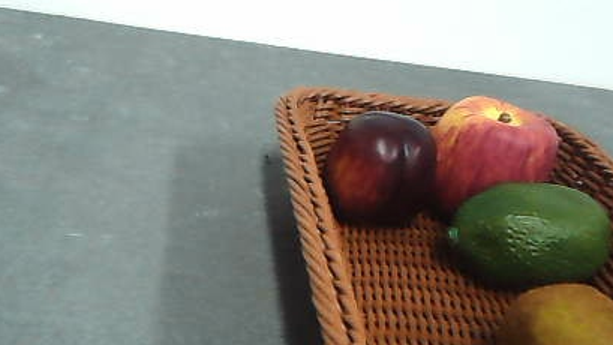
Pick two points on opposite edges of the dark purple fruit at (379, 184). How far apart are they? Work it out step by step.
Actual size: about 6.3 cm
Endpoints: (379, 111), (379, 224)
Size in pixels = 224 - 111 = 113 px
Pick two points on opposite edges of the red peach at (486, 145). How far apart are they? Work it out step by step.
Actual size: about 6.5 cm
Endpoints: (436, 161), (551, 125)
Size in pixels = sqrt((551 - 436)^2 + (161 - 125)^2) = 121 px
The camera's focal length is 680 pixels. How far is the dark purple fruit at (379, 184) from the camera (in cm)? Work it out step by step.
Depth = focal length * actual size / size in pixels = 680 * 6.3 / 113 = 37.9 cm
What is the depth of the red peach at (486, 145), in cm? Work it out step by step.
Depth = focal length * actual size / size in pixels = 680 * 6.5 / 121 = 36.5 cm
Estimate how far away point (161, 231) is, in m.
0.381
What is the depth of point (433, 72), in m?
0.712
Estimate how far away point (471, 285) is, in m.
0.360
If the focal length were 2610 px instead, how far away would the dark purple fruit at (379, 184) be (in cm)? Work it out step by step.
Depth = focal length * actual size / size in pixels = 2610 * 6.3 / 113 = 145.5 cm
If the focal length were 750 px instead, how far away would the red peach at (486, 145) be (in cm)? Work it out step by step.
Depth = focal length * actual size / size in pixels = 750 * 6.5 / 121 = 40.3 cm
